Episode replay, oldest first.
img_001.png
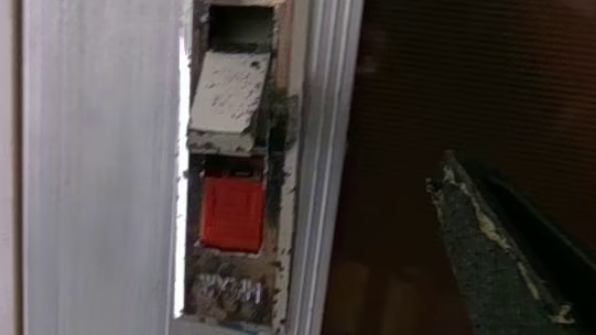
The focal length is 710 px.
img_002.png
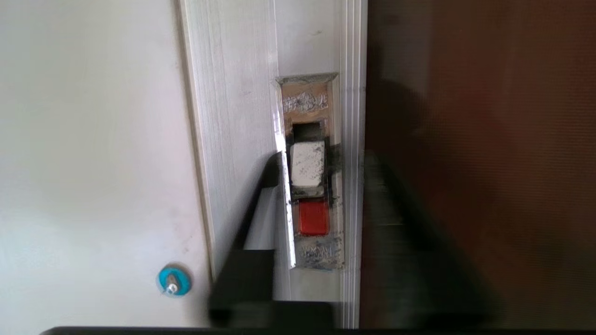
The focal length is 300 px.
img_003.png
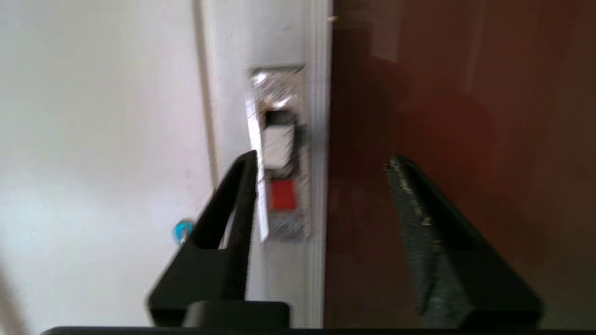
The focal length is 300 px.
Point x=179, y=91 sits 41 centimetres from the camera.
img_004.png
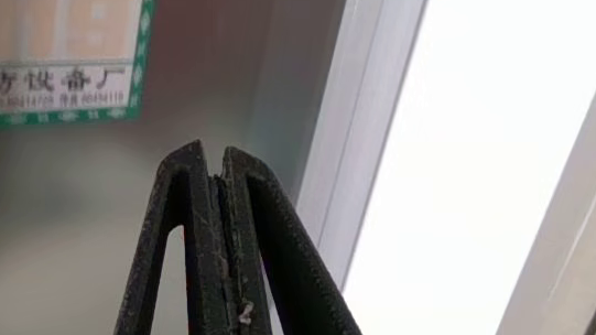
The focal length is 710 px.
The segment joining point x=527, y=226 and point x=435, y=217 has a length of 6 centimetres.
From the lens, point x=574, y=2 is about 40 centimetres away.
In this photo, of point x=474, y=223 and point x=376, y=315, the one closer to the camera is point x=474, y=223.
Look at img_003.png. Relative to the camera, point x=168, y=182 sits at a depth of 47 centimetres.
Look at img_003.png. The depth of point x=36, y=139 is 49 centimetres.
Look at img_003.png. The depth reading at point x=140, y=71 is 41 centimetres.
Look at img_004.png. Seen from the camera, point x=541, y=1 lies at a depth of 41 centimetres.
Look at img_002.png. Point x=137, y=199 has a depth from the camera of 42 centimetres.
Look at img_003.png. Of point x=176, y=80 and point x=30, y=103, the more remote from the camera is point x=30, y=103.
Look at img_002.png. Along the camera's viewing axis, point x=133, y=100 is 37 centimetres out.
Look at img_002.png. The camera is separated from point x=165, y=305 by 46 centimetres.
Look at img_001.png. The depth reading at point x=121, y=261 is 16 centimetres.
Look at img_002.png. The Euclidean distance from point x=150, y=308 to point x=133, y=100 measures 32 centimetres.
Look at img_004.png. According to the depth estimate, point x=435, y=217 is 48 centimetres from the camera.
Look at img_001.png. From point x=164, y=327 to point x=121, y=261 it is 2 centimetres.
